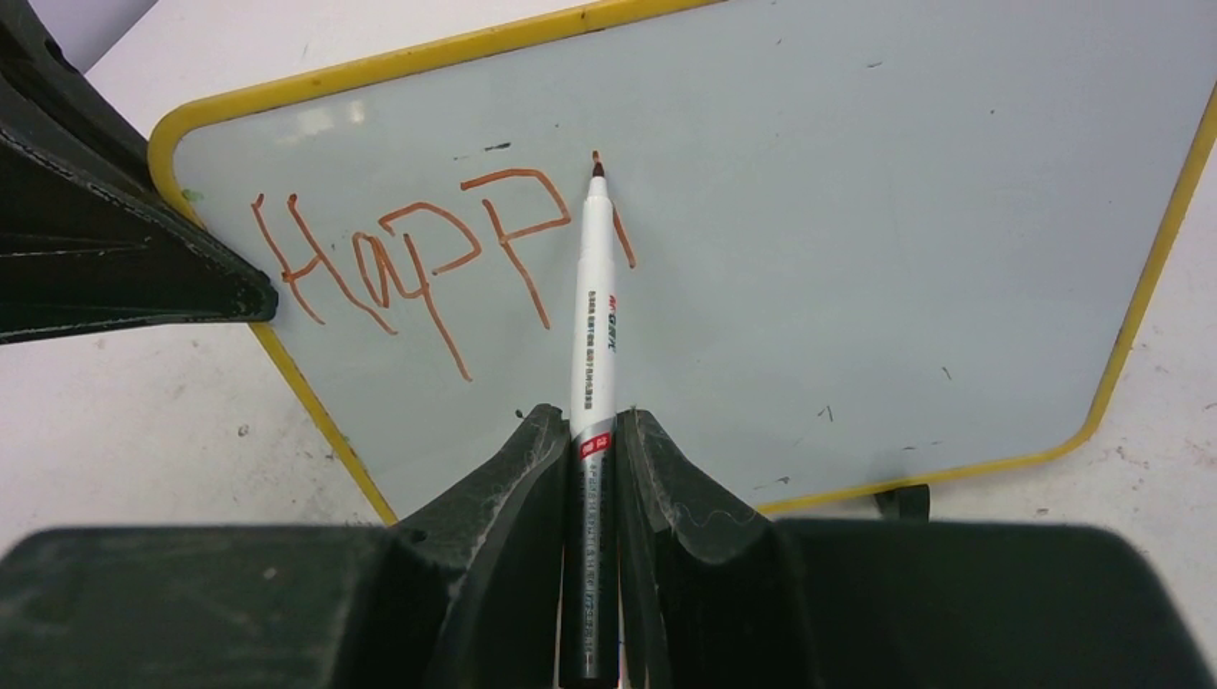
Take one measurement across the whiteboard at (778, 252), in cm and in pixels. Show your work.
Actual size ~ 28.7 cm
Opposite edges: (250, 260), (1167, 247)
Size in pixels = sqrt((1167 - 250)**2 + (260 - 247)**2) = 917 px
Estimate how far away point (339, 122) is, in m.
0.161
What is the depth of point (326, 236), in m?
0.180
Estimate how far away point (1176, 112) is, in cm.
17.2
